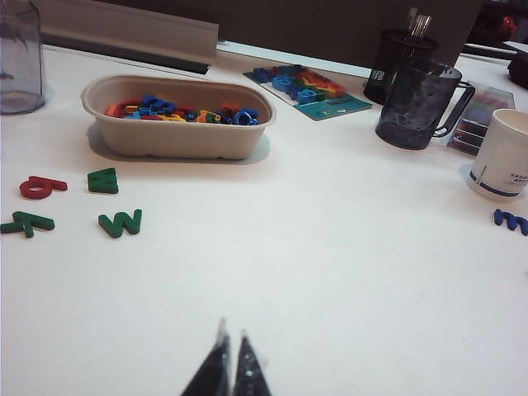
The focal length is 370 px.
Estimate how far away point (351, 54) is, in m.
0.675
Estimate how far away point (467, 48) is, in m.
1.006
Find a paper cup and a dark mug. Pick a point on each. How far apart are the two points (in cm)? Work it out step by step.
Paper cup: pixel (499, 172), depth ~ 40.3 cm
Dark mug: pixel (426, 82), depth ~ 44.3 cm
Offset across the image ~ 12.5 cm
Depth offset = 44.3 - 40.3 = 4.0 cm
Distance = sqrt(offset across the image**2 + depth offset**2) = sqrt(12.5**2 + 4.0**2) = 13.1 cm
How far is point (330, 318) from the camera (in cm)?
26.1
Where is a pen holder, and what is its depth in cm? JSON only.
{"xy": [398, 47], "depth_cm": 56.6}
